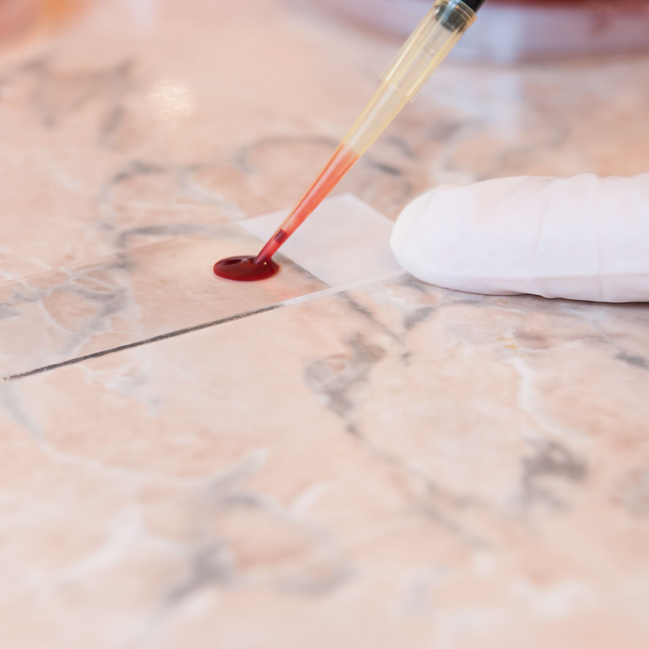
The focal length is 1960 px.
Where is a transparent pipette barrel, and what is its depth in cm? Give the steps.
Location: (384, 103)
Edges: (261, 261), (463, 3)
Size in pixels = √((463 - 261)² + (261 - 3)²) = 328 px
Physical size ≈ 4.8 cm
Depth = focal length × physical size / size in pixels = 1960 × 4.8 / 328 = 28.7 cm
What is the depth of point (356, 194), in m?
0.314
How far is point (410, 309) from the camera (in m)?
0.281
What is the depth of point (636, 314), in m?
0.279
